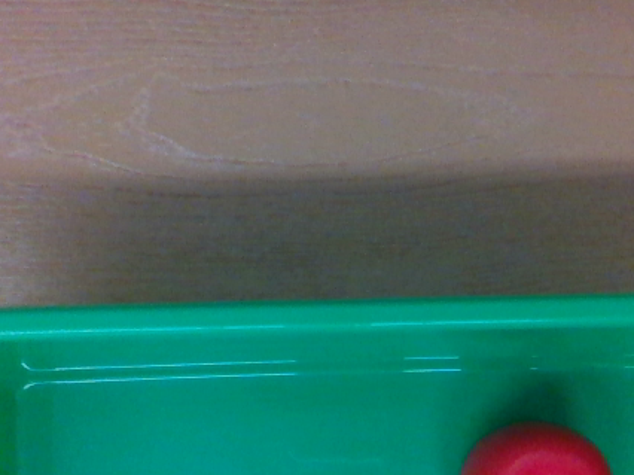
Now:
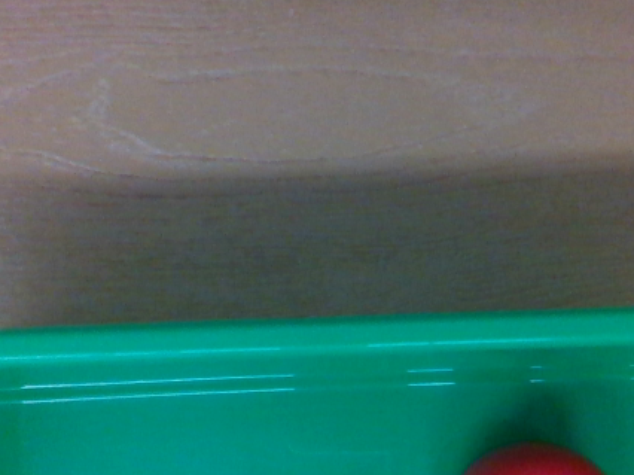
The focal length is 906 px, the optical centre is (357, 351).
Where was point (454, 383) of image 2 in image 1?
[460, 369]
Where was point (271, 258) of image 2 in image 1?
[295, 253]
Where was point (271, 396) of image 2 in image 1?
[294, 380]
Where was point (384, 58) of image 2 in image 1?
[401, 72]
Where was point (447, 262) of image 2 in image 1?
[456, 259]
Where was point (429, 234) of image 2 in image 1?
[440, 233]
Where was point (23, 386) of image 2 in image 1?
[66, 367]
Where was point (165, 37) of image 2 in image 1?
[202, 51]
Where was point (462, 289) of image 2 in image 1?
[470, 284]
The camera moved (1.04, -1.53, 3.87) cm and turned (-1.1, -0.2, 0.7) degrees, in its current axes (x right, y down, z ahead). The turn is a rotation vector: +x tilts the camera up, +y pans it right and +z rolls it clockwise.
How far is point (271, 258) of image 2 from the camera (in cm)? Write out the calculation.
Match in image 1: (295, 253)
Lens distortion: small
With the camera's turn undone = (295, 253) rotated by (1.1, 0.2, -0.7) degrees = (297, 236)
Shift in x = 297 − 271 = 26 px
Pixels from centre = 297 − 357 = -60 px
Depth = (focal length × move right − pixels from centre × move ahead) / shift = (906 × 1.04 − (-60) × 3.87) / 26 = (942.24 − (-232.2)) / 26 = 1174.44 / 26 = 45.2 cm
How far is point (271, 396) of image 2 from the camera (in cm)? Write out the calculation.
Match in image 1: (294, 380)
Lens distortion: small
With the camera's turn undone = (294, 380) rotated by (1.1, 0.2, -0.7) degrees = (297, 363)
Shift in y = 363 − 396 = -33 px
Pixels from centre = 363 − 351 = 12 px
Depth = (focal length × move down − pixels from centre × move ahead) / shift = (906 × (-1.53) − 12 × 3.87) / (-33) = (-1386.18 − 46.44) / (-33) = -1432.62 / (-33) = 43.4 cm
